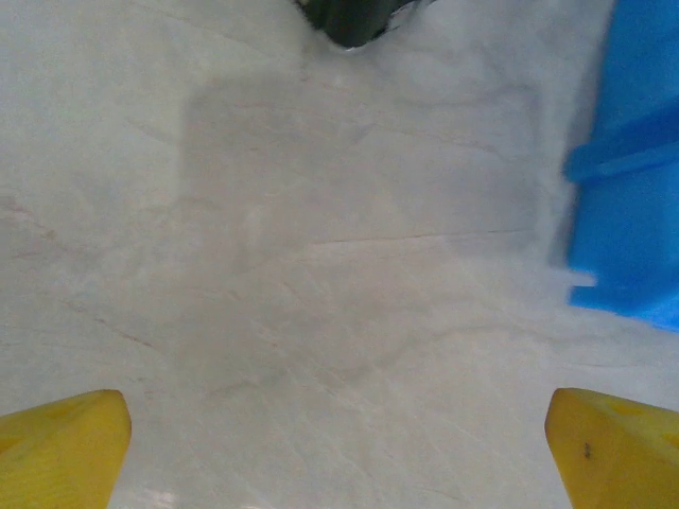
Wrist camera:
am i right that pixel (610,71) is further from camera than pixel (75,281)
Answer yes or no.
yes
depth of pixel (210,446)
Give it in m. Roughly is fine.
Pixel (210,446) is at a depth of 0.18 m.
Give me the range from the camera to pixel (40,332). Give it in m. Roughly is fine.
The z-distance from the camera to pixel (40,332) is 0.17 m.
Find the distance between pixel (128,245) and the camera. Give it in m. Roughly is fine.
The camera sees pixel (128,245) at a depth of 0.17 m.
Let me know the depth of pixel (202,380). Give it in m. Roughly is fine.
The distance from the camera to pixel (202,380) comes out to 0.17 m.
Compute the depth of pixel (296,154) in camera coordinates. Give it in m. Roughly is fine.
In camera coordinates, pixel (296,154) has a depth of 0.18 m.
Distance from pixel (202,380) to pixel (610,71), in m? Roughly is fine.
Pixel (202,380) lies at a distance from pixel (610,71) of about 0.24 m.
Judging from the image, how far is pixel (210,446) from pixel (75,281), in m? Roughly is fine.
The vector from pixel (210,446) to pixel (75,281) has a length of 0.09 m.
